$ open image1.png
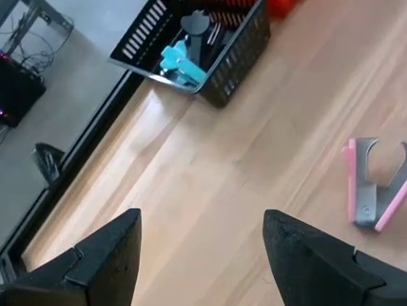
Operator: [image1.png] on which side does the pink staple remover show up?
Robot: right
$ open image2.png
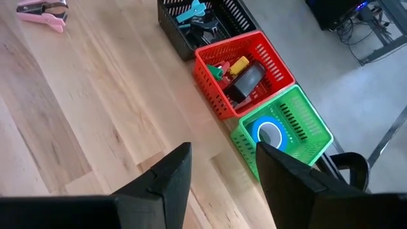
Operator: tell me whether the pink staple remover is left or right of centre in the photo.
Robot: left
